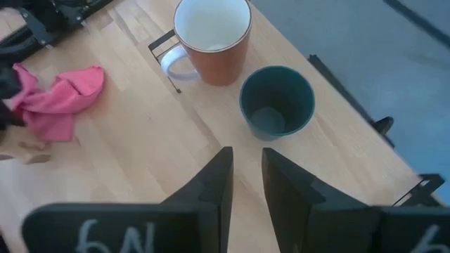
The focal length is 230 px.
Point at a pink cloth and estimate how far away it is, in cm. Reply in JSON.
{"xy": [49, 107], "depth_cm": 51.6}
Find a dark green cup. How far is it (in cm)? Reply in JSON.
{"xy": [277, 93], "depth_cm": 31.5}
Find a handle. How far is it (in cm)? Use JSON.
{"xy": [177, 53], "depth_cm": 29.9}
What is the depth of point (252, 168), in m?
0.348
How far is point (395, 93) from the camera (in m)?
1.334
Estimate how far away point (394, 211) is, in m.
0.036
